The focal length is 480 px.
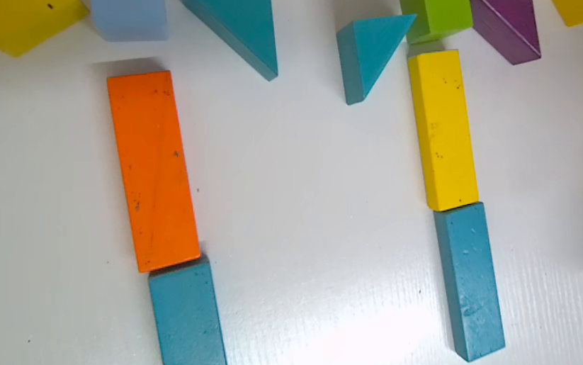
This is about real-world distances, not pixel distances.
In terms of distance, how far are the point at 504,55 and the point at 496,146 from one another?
57 mm

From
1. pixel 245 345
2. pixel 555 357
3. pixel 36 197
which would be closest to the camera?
pixel 36 197

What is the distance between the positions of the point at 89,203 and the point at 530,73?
0.908 feet

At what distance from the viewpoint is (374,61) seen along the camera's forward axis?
0.248 metres

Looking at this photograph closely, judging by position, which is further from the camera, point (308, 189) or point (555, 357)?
point (555, 357)

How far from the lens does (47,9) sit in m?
0.218

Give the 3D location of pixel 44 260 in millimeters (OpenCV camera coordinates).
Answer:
(-114, 33, 252)

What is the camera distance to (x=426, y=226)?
293 mm

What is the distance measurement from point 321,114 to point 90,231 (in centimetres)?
13.0

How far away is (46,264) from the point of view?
0.253 metres

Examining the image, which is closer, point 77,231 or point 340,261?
point 77,231

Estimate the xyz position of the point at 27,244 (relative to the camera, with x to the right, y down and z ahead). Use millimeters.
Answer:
(-121, 25, 250)

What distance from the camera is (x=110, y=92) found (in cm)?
23.8

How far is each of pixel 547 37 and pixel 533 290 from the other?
165mm

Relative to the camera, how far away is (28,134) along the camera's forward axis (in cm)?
24.6

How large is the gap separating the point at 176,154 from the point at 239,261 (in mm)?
65

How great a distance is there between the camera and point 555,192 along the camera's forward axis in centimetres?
31.2

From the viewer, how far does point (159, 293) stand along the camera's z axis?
0.817ft

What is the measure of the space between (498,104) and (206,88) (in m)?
0.187

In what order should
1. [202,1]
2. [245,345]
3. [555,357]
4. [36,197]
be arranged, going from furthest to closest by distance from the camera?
[555,357]
[245,345]
[36,197]
[202,1]

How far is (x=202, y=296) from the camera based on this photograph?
254 millimetres

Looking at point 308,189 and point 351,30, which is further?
point 308,189

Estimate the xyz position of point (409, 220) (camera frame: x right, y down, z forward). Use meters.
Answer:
(0.075, 0.022, 0.290)
